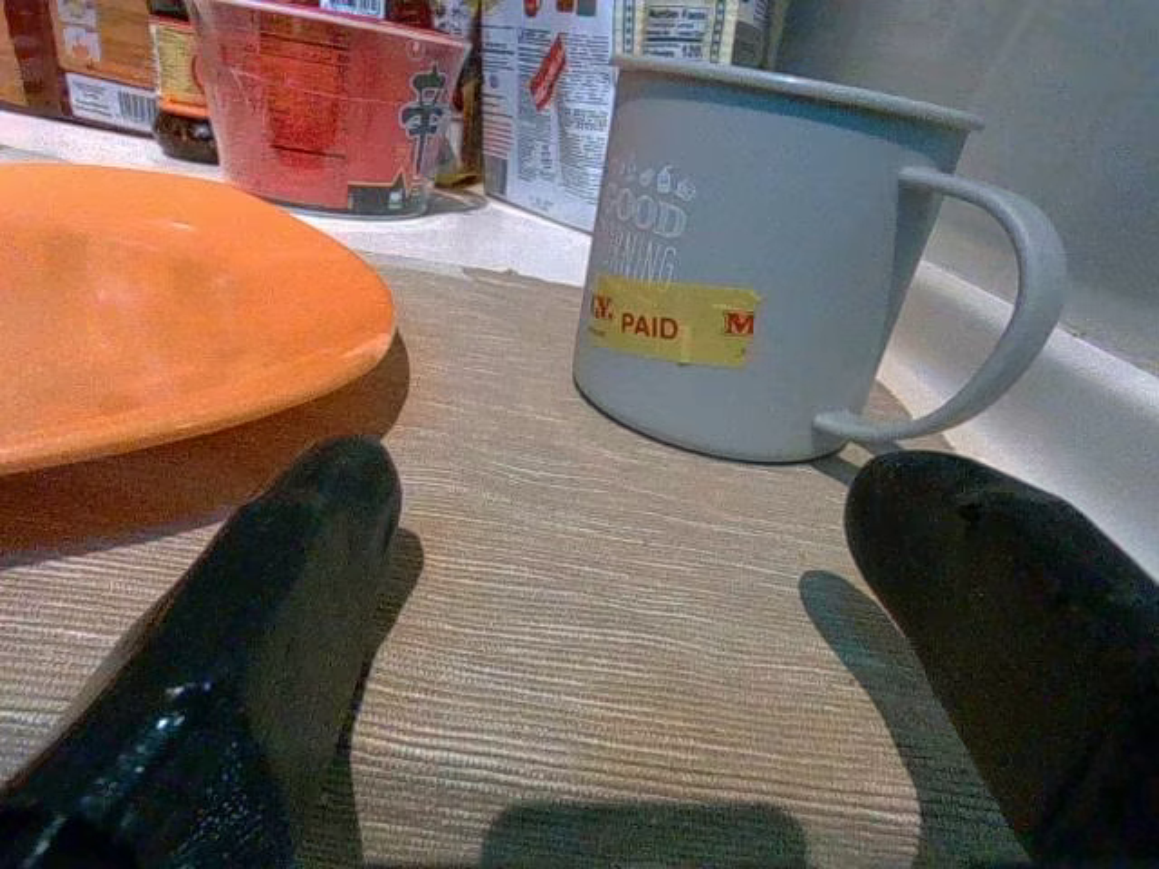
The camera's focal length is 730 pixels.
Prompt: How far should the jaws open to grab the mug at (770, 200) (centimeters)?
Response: 9.1cm

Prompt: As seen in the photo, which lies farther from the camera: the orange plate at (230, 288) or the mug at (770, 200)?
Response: the orange plate

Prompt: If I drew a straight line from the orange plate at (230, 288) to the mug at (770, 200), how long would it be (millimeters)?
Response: 141mm

